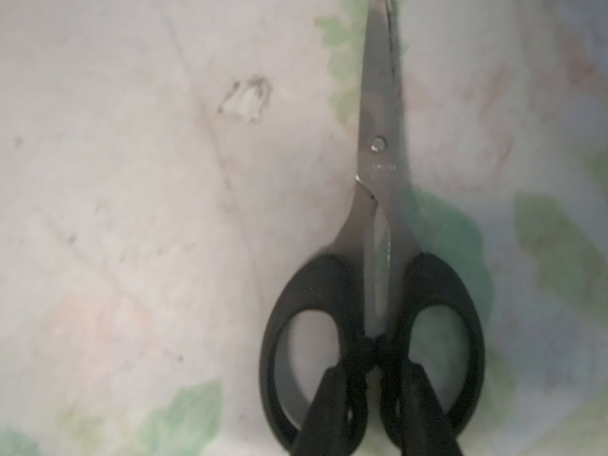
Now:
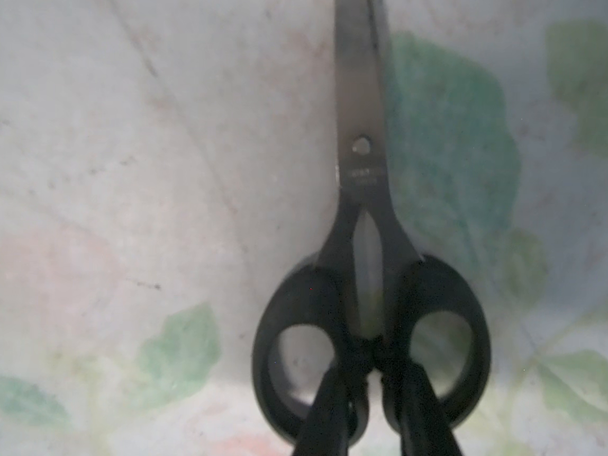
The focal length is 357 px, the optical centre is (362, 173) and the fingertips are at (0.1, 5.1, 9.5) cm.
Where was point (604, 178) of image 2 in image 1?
[558, 314]
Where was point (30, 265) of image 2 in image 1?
[79, 324]
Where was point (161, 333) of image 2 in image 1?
[170, 404]
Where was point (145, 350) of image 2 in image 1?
[151, 419]
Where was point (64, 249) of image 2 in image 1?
[112, 313]
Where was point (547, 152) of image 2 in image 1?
[514, 286]
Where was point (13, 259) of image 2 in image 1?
[66, 316]
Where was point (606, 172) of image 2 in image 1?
[559, 309]
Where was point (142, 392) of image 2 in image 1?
out of view
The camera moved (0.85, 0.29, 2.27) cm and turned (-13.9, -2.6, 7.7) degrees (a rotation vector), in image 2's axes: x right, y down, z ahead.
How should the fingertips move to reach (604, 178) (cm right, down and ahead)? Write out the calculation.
Same point in image 1: (558, 314)
Lens distortion: small
Without the rotation = (558, 314) rotated by (13.9, 2.6, -7.7) degrees = (579, 196)
Shift in x = 579 - 604 = -25 px
Pixels from centre = 579 - 362 = 217 px
Depth = (focal length * move right - pixels from centre * move ahead) / shift = (357 * 0.85 - 217 * 2.27) / (-25) = (303.45 - 492.59) / (-25) = -189.14 / (-25) = 7.6 cm
Right of the camera = (x - centre x) * depth / focal length = (604 - 362) * 7.6 / 357 = 5.2 cm
Down from the camera = (y - centre y) * depth / focal length = (178 - 173) * 7.6 / 357 = 0.1 cm
From the fingertips = (right, down, depth) - fingertips = (5.2, 0.1, 7.6) - (0.1, 5.1, 9.5) = (5.1, -5.0, -1.9) cm
If I closed now, would that point be between the fingertips? no
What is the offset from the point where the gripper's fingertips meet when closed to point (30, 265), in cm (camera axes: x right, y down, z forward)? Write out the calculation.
Same point in image 1: (79, 324)
Lens distortion: small
Without the rotation = (79, 324) rotated by (13.9, 2.6, -7.7) degrees = (139, 258)
Shift in x = 139 - 30 = 109 px
Pixels from centre = 139 - 362 = -223 px
Depth = (focal length * move right - pixels from centre * move ahead) / shift = (357 * 0.85 - (-223) * 2.27) / 109 = (303.45 - (-506.21)) / 109 = 809.66 / 109 = 7.4 cm
Right of the camera = (x - centre x) * depth / focal length = (30 - 362) * 7.4 / 357 = -6.9 cm
Down from the camera = (y - centre y) * depth / focal length = (265 - 173) * 7.4 / 357 = 1.9 cm
From the fingertips = (right, down, depth) - fingertips = (-6.9, 1.9, 7.4) - (0.1, 5.1, 9.5) = (-7.0, -3.2, -2.1) cm
If I closed now, would that point be between the fingertips? no
